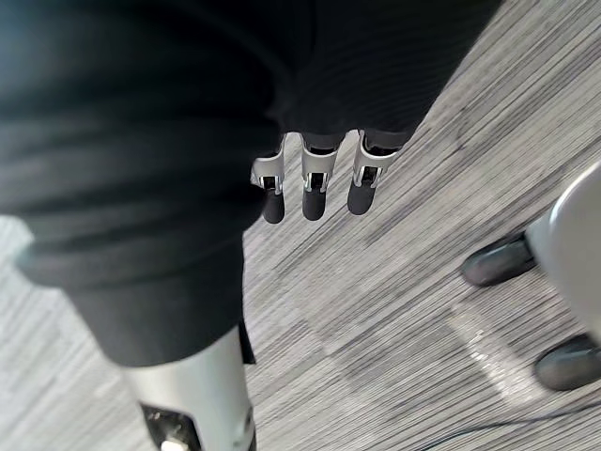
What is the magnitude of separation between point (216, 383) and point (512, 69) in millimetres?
667

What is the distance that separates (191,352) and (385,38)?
80mm

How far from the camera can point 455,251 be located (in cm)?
53.1

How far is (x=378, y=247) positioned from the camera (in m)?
0.588

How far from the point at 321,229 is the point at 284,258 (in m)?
0.118

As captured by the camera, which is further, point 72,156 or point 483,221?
point 483,221

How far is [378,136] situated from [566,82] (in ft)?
1.889

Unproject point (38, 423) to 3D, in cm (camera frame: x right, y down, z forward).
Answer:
(-107.5, 78.5, 117.7)

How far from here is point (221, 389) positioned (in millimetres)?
67

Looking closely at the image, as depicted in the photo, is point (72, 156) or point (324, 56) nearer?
point (72, 156)

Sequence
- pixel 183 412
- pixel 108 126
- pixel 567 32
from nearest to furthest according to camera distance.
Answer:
1. pixel 108 126
2. pixel 183 412
3. pixel 567 32

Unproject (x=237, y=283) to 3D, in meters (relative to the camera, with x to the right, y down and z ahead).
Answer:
(-0.014, 0.011, 0.069)

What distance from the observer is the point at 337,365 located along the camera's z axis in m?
0.623

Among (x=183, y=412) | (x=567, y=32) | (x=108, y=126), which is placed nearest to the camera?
(x=108, y=126)

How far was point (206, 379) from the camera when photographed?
64 mm

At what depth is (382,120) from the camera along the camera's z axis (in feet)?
0.297

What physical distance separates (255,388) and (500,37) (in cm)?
89.1

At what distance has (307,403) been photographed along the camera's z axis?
65.1 cm

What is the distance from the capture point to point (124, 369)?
0.203 feet

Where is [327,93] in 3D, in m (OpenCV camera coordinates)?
(0.009, -0.038, 0.075)

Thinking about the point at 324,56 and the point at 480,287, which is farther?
the point at 480,287

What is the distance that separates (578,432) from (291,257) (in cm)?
58.3

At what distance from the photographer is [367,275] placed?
598mm
